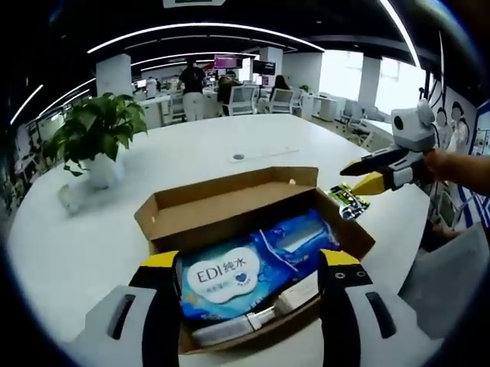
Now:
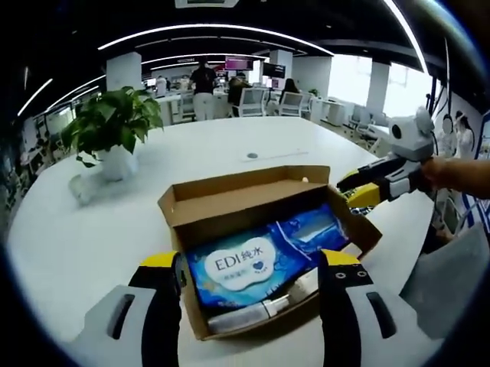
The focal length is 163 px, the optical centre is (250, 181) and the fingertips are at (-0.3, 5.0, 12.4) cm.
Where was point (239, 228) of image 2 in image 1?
[221, 237]
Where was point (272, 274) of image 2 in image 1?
[256, 286]
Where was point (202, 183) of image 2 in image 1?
[185, 190]
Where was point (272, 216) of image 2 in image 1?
[255, 224]
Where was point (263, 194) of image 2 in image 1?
[248, 199]
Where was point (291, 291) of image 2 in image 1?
[276, 303]
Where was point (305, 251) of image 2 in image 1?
[291, 262]
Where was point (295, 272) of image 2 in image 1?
[280, 284]
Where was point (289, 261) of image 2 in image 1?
[273, 272]
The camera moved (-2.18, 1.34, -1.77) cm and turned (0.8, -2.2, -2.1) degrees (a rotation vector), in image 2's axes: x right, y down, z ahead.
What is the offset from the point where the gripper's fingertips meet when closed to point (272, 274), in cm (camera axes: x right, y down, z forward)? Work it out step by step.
Same point in image 1: (256, 286)
Lens distortion: too large to triangulate
Estimated depth ~ 20.5 cm
Right of the camera ~ 3.2 cm
Down from the camera ~ 13.3 cm
Offset = (right, down, depth) - fingertips = (3.2, 13.3, 20.5) - (-0.3, 5.0, 12.4) = (3.5, 8.3, 8.1) cm
If I closed now, would that point be between the fingertips? no
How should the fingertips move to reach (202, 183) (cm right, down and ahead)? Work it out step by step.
Same point in image 1: (185, 190)
Lens distortion: too large to triangulate
Estimated depth ~ 35.3 cm
Right of the camera ~ -10.7 cm
Down from the camera ~ 0.5 cm
Offset = (right, down, depth) - fingertips = (-10.7, 0.5, 35.3) - (-0.3, 5.0, 12.4) = (-10.4, -4.5, 22.9) cm
If I closed now, would that point be between the fingertips? no
